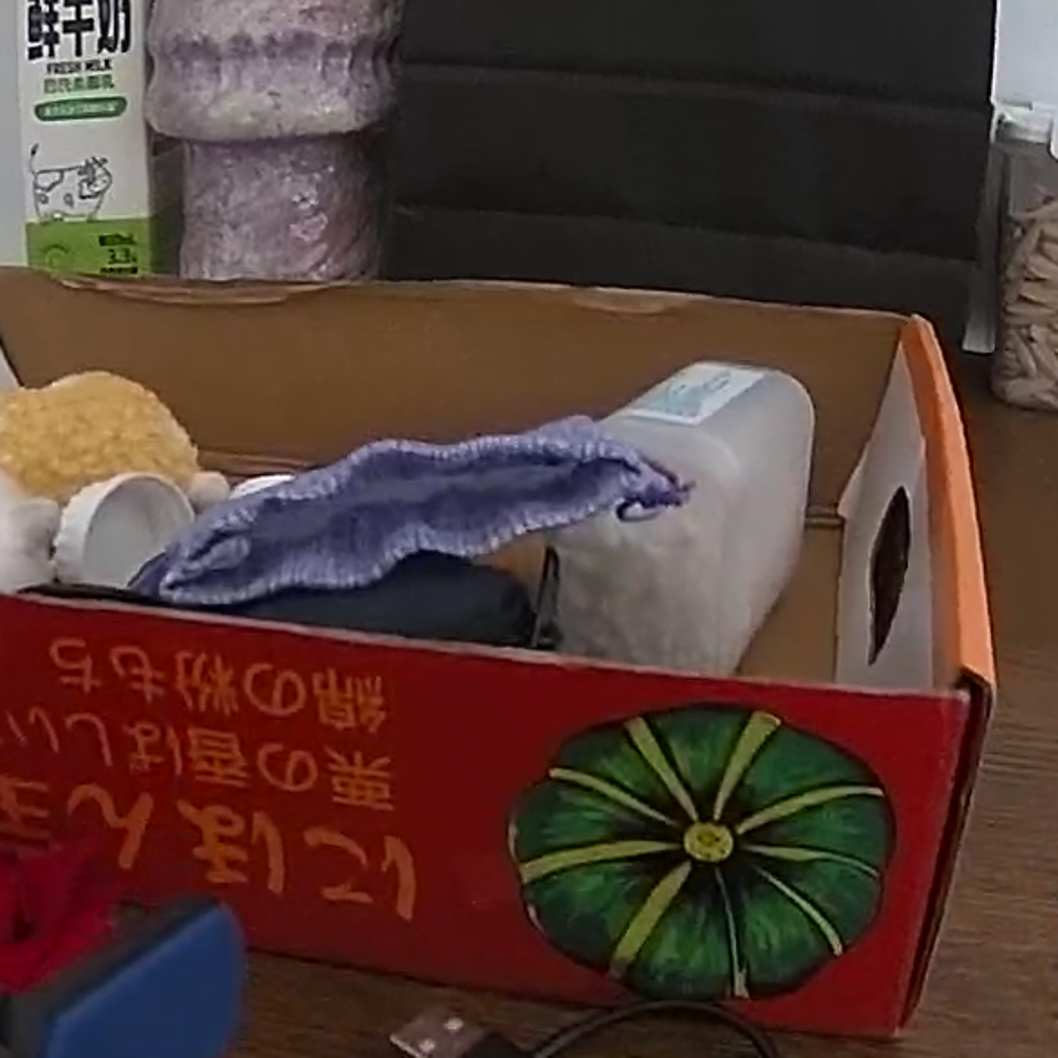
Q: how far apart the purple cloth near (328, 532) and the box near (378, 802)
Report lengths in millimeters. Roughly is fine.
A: about 52 mm
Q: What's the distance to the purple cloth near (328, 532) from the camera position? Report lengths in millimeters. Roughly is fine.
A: about 232 mm
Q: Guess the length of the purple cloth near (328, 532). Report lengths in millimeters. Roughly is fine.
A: about 93 mm
